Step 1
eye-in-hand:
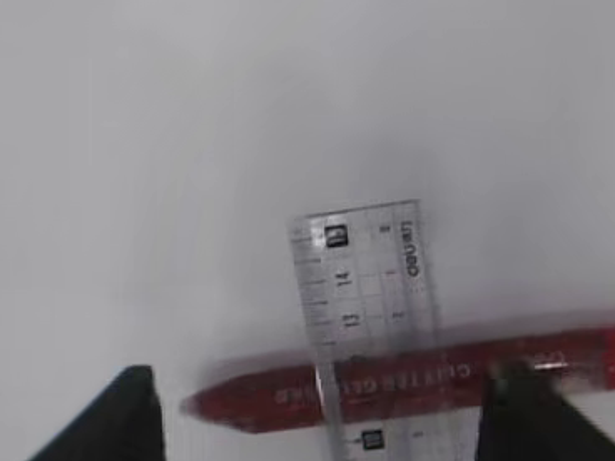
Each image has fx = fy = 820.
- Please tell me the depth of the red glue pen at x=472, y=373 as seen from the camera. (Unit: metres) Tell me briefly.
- Roughly 0.187 meters.
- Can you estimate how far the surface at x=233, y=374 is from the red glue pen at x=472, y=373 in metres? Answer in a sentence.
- That's roughly 0.060 meters.
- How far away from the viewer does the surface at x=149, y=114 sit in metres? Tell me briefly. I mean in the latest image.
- Maybe 0.200 meters.
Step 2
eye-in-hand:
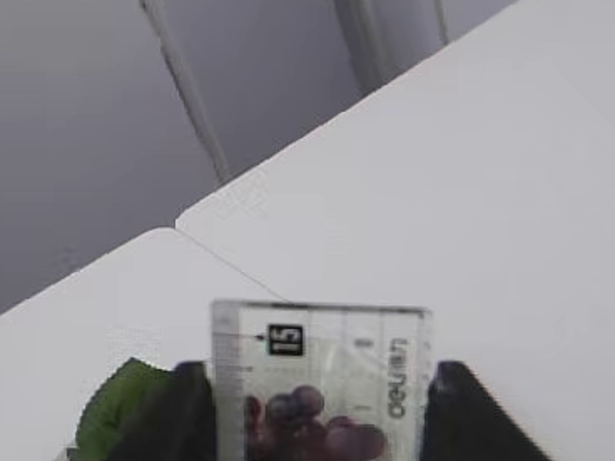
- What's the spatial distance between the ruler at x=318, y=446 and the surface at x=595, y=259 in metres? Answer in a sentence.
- The distance is about 0.487 meters.
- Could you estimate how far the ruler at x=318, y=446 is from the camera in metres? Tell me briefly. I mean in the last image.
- 0.115 meters from the camera.
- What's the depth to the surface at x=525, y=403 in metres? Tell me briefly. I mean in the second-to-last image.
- 0.101 meters.
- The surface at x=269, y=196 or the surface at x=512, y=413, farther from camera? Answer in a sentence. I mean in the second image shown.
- The surface at x=269, y=196 is more distant.
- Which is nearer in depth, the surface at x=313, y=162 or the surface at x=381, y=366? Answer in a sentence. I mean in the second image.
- That would be the surface at x=381, y=366.
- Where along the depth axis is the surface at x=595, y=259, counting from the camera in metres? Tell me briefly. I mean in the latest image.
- Somewhere near 0.561 meters.
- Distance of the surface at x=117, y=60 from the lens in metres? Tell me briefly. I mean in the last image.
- Depth: 1.140 meters.
